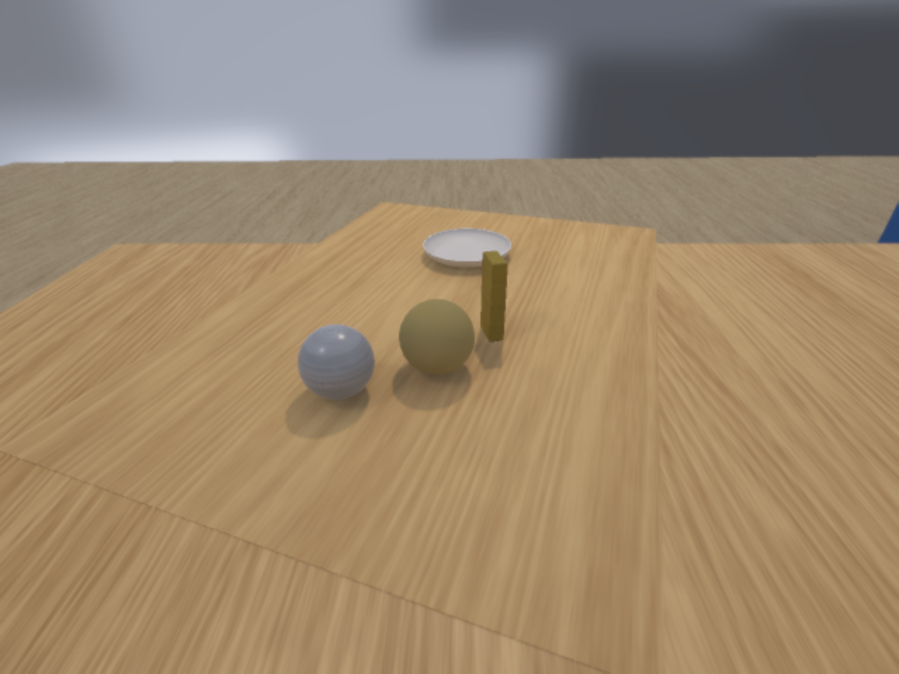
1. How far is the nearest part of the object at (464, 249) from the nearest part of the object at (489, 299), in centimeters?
8 cm
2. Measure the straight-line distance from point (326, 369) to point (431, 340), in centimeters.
5 cm
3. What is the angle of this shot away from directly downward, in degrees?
57 deg
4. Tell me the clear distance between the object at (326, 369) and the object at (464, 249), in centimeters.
14 cm
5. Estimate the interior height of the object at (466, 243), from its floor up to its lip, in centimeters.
1 cm
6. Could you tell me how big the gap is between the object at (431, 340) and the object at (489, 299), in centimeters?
2 cm
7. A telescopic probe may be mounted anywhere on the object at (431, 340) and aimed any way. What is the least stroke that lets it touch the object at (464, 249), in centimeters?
11 cm
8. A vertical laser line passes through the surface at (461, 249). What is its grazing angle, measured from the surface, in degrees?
90 deg
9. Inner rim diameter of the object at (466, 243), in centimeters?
7 cm
